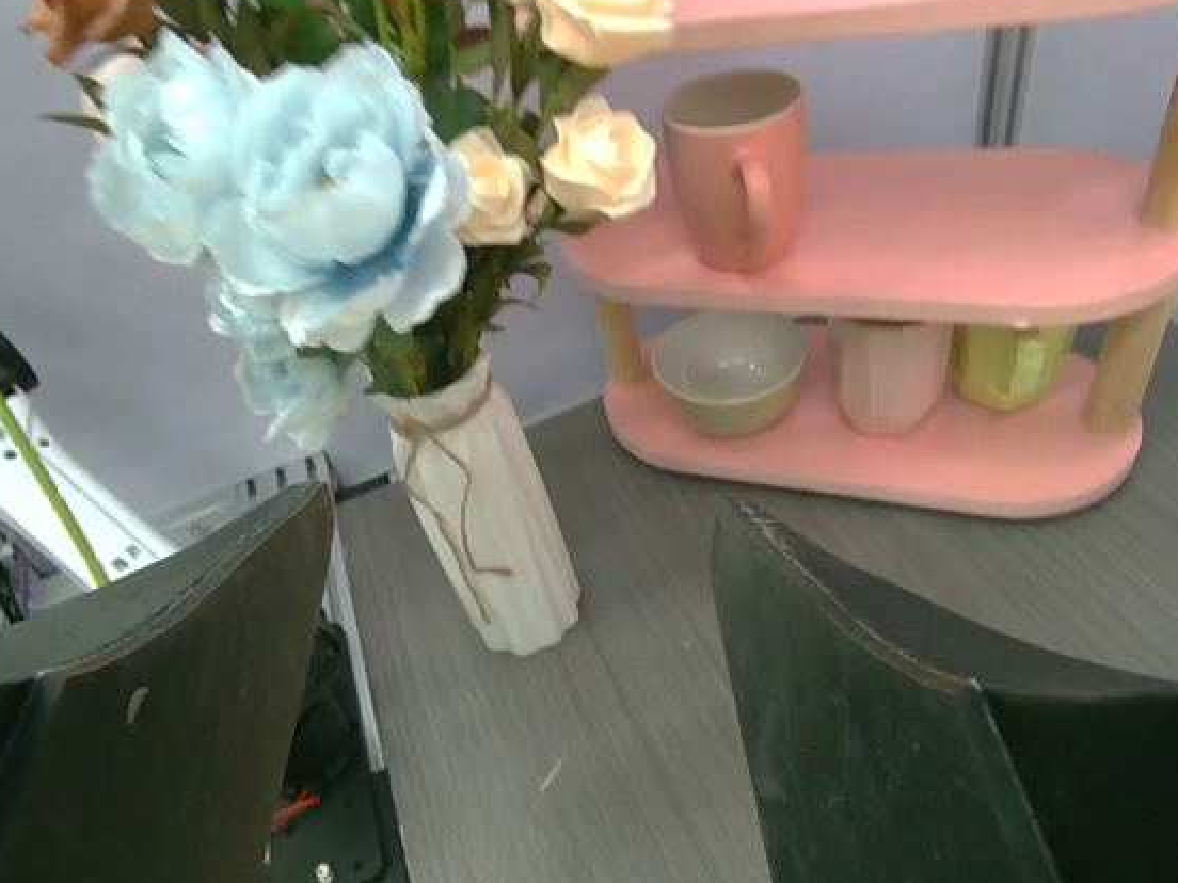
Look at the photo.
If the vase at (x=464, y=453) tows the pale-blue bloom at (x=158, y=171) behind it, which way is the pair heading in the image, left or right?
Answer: right
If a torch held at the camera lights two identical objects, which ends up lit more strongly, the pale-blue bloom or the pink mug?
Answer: the pale-blue bloom
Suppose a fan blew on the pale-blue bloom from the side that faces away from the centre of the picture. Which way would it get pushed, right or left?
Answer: right
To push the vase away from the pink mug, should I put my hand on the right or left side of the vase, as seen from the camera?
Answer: right
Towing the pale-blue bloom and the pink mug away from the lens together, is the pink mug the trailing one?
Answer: no
